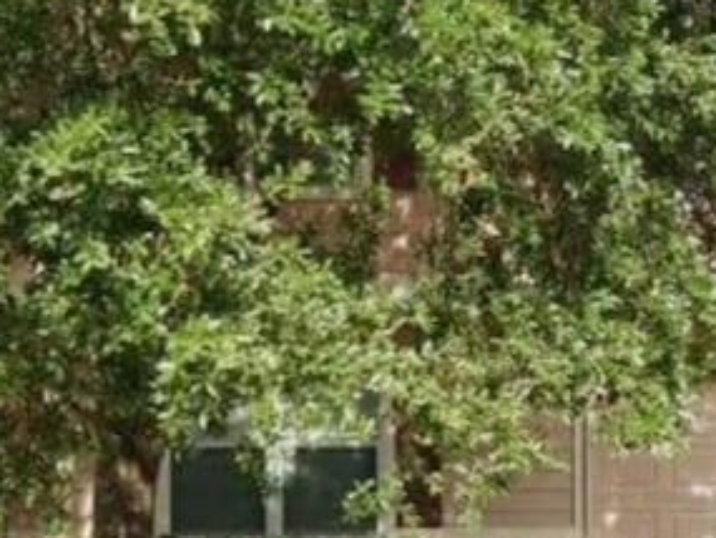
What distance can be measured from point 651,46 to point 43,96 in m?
2.28

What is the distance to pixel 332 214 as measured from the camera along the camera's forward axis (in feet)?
25.2

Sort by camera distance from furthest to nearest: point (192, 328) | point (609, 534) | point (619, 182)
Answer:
point (609, 534) → point (619, 182) → point (192, 328)

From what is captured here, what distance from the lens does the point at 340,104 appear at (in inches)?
251

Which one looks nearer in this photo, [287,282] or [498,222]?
[287,282]

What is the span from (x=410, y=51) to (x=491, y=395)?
134 centimetres

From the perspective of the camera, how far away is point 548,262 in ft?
22.0

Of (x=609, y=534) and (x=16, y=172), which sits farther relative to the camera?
(x=609, y=534)

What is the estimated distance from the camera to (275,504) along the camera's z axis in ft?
48.9

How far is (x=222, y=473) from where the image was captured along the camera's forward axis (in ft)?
49.1

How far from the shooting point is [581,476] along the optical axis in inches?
604

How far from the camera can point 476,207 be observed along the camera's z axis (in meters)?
6.73

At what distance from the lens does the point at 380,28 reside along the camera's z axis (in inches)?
226

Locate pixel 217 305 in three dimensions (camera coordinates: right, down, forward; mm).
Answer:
(-450, 117, 5391)

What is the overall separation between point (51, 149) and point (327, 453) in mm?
10023

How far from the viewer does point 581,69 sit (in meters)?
5.83

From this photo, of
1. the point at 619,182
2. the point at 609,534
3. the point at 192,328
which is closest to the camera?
the point at 192,328

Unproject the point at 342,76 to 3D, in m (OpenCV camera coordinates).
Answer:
(-0.06, -0.69, 6.12)

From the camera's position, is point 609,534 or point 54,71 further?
point 609,534

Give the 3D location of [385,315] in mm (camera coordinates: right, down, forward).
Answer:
(101, 171, 6221)

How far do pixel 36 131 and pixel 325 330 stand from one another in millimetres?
1164

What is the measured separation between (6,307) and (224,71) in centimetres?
119

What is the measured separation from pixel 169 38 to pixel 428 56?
0.86 metres
